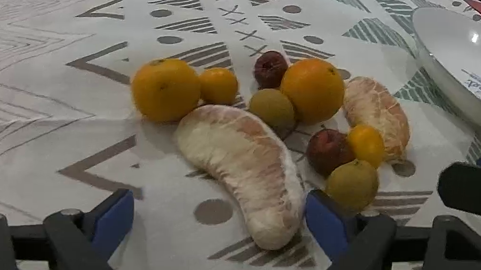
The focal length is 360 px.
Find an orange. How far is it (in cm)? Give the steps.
Position in the image: (165, 87)
Endpoints: (132, 96), (200, 84)
Span in pixels = sqrt((200 - 132)**2 + (96 - 84)**2) = 69 px
Real span ~ 3.8 cm
Depth = focal length * real span / span in pixels = 360 * 3.8 / 69 = 19.8 cm
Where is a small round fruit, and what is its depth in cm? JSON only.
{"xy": [353, 184], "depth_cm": 16.5}
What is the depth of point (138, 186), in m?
0.169
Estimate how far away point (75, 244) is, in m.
0.078
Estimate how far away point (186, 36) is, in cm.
26.5
